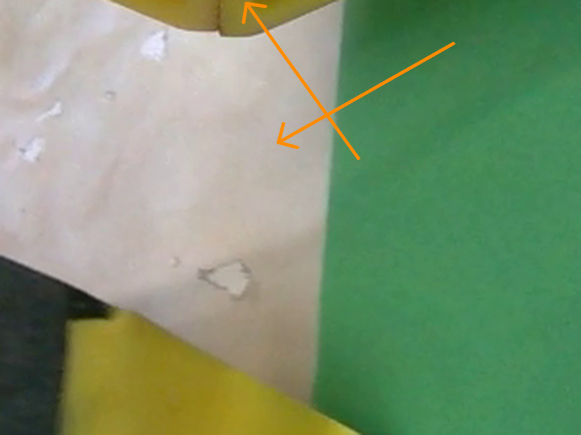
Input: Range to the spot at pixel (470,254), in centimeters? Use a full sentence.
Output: The distance between the lens and the spot at pixel (470,254) is 8.7 centimetres.
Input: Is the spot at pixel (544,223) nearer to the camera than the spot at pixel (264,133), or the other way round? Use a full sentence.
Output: From the camera's viewpoint, the closer of the spot at pixel (264,133) and the spot at pixel (544,223) is the spot at pixel (544,223).
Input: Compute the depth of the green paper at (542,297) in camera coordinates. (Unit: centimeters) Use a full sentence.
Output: The green paper at (542,297) lies at roughly 8.0 centimetres from the camera.
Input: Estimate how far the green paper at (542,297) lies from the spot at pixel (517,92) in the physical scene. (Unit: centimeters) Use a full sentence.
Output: The spot at pixel (517,92) and the green paper at (542,297) are 2.3 centimetres apart.
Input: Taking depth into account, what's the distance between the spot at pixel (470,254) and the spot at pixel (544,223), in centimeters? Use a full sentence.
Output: The actual distance between the spot at pixel (470,254) and the spot at pixel (544,223) is close to 0.9 centimetres.
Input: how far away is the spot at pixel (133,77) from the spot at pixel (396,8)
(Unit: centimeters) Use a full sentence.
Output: The distance of the spot at pixel (396,8) from the spot at pixel (133,77) is about 6.4 centimetres.
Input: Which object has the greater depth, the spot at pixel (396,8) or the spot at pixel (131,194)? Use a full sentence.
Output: From the camera's viewpoint, the farther of the spot at pixel (396,8) and the spot at pixel (131,194) is the spot at pixel (131,194).
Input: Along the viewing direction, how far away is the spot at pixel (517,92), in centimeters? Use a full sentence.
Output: From the viewpoint of this photo, the spot at pixel (517,92) is 8.8 centimetres away.
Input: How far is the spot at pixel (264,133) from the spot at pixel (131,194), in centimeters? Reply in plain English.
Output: Straight-line distance, the spot at pixel (264,133) to the spot at pixel (131,194): 3.5 centimetres.
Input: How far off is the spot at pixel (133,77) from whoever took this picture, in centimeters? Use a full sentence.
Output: The depth of the spot at pixel (133,77) is 14.9 centimetres.
